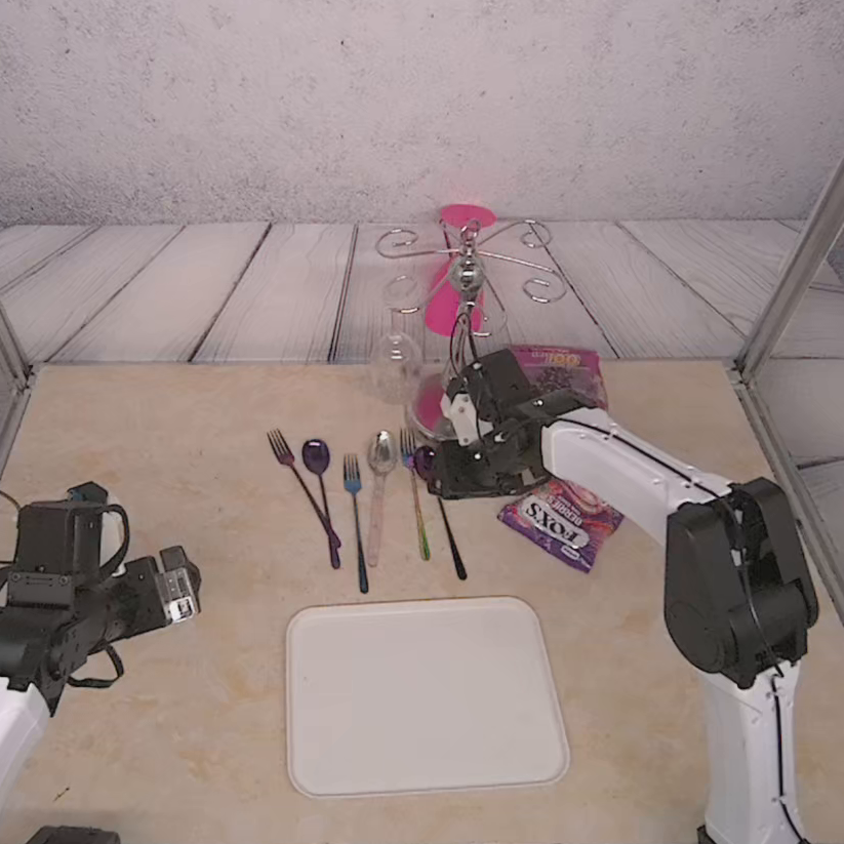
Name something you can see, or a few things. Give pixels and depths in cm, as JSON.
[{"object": "purple fork", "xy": [278, 443], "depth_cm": 112.9}, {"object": "purple spoon dark handle", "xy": [316, 453], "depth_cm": 110.9}]
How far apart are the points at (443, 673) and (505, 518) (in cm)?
23.9
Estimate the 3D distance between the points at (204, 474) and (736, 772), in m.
0.740
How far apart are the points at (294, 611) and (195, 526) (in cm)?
19.5
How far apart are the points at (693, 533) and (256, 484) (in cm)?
65.7
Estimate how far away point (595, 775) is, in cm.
83.4
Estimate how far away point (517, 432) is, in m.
0.748
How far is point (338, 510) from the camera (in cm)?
106.0
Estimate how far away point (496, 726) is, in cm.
86.0
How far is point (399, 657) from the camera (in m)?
0.919
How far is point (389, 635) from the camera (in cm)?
93.3
